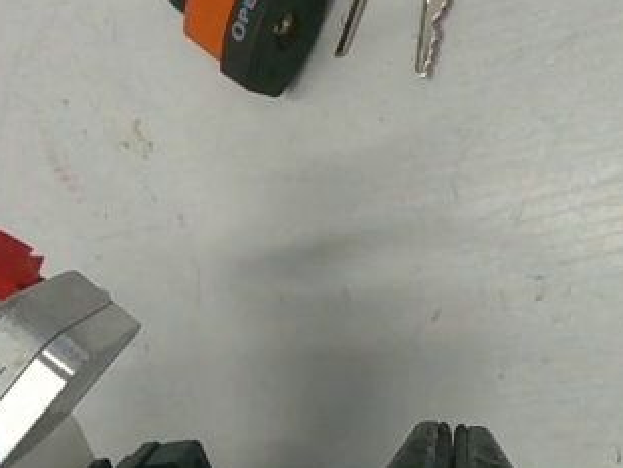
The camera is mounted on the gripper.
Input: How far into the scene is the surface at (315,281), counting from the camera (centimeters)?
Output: Approx. 30.6 centimeters
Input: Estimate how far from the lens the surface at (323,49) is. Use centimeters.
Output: Approx. 30.5 centimeters
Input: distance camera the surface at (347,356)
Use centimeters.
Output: Approx. 29.7 centimeters
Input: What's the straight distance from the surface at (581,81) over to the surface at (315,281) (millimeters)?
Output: Approx. 113 millimeters
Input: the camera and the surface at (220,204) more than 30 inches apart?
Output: No
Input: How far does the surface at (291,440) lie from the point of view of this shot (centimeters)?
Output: Approx. 31.2 centimeters
